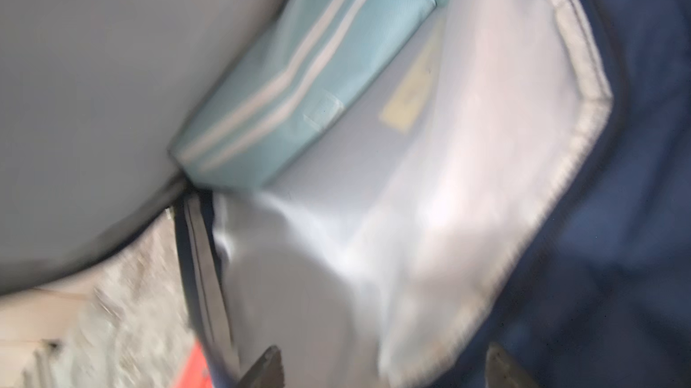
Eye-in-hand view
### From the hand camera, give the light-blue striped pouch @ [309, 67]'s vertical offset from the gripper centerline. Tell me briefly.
Should be 6.7 cm up.

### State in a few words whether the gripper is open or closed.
It looks open.

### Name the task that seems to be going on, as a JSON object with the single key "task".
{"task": "packing or unpacking a bag"}

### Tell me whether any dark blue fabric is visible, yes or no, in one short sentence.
Yes, there is dark blue fabric in view.

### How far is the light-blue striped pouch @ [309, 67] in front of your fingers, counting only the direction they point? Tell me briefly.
Estimated 13.9 cm.

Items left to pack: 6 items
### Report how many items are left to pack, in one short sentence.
There are 6 items left to pack.

